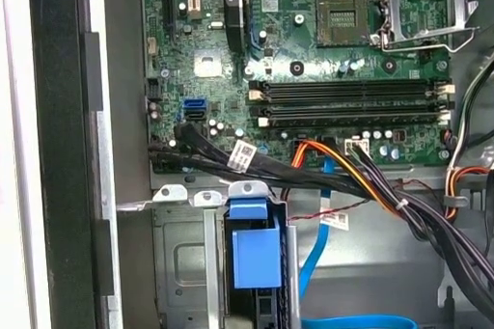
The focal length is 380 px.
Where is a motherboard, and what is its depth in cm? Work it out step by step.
Location: (265, 55)
Endpoints: (146, 66), (448, 66)
Size in the image = 448 - 146 = 302 px
Actual size ≈ 24.3 cm
Depth = focal length * actual size / size in the image = 380 * 24.3 / 302 = 30.6 cm
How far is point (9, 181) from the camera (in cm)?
32.3
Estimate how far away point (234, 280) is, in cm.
16.9
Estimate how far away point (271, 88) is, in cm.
30.0
